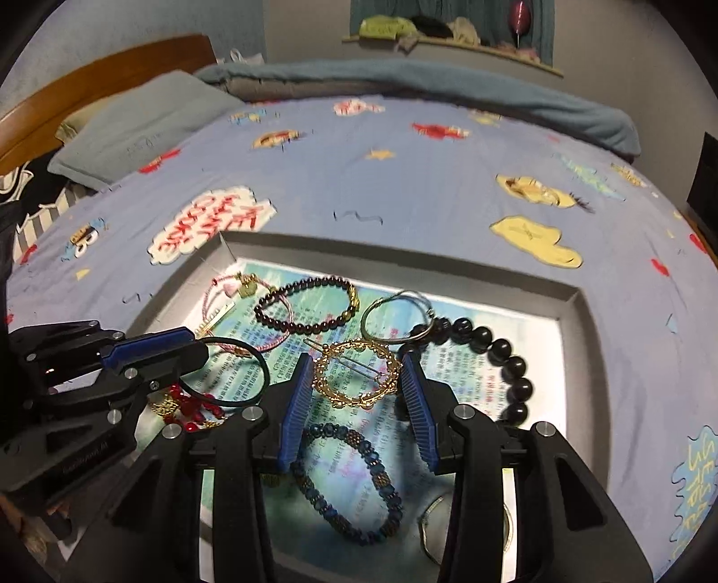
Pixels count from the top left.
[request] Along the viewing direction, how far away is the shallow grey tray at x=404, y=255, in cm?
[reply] approximately 17.9 cm
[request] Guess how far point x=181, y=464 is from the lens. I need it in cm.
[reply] approximately 5.3 cm
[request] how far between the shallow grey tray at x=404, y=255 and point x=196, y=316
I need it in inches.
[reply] approximately 6.5 in
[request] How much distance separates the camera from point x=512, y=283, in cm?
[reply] approximately 16.1 cm
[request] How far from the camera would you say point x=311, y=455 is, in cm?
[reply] approximately 12.6 cm
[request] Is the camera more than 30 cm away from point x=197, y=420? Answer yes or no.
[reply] no
